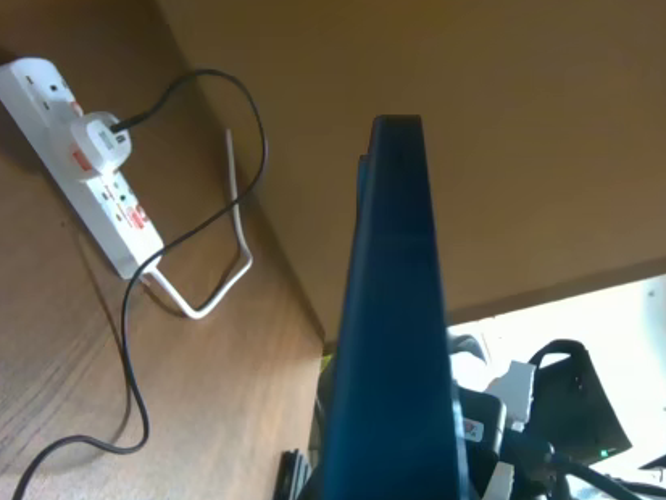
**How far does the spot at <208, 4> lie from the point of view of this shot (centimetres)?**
79.9 centimetres

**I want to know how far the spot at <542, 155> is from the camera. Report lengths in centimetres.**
82.8 centimetres

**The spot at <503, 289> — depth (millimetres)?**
959 millimetres

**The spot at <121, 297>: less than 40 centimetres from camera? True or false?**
False

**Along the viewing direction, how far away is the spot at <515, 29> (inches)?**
29.4 inches

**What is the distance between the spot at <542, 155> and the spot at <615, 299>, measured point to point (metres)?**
2.544 metres

